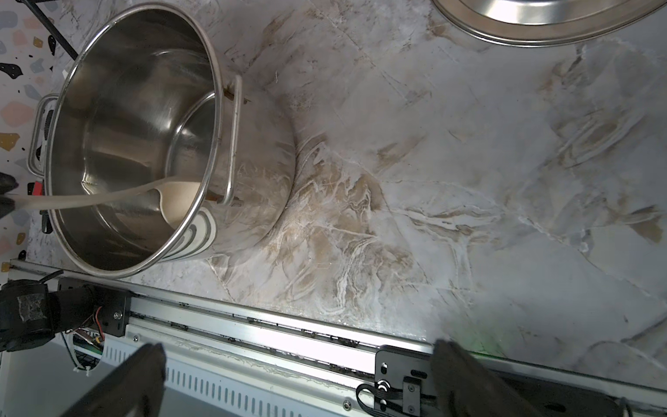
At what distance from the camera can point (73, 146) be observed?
33.6cm

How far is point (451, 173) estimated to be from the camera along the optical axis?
0.332 m

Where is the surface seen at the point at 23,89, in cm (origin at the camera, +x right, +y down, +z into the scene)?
(-73.3, -26.1, 59.8)

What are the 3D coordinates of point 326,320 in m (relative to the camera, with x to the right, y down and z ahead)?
(-0.011, 0.126, 0.367)

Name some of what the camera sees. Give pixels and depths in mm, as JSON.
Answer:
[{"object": "pot", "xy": [123, 111], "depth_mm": 373}]

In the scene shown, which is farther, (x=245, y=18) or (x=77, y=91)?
(x=245, y=18)

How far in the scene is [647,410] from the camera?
0.278 m

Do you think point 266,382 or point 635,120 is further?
point 266,382

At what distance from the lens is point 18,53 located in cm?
58.5

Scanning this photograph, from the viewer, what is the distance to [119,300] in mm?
465

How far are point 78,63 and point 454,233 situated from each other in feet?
1.518

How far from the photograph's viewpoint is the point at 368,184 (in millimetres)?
359

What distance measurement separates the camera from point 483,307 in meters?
0.317

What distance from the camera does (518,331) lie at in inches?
12.09

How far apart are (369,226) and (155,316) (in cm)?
37.2

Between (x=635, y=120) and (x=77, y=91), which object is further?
(x=77, y=91)

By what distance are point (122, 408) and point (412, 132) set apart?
0.337 m

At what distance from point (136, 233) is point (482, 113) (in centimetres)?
43.0
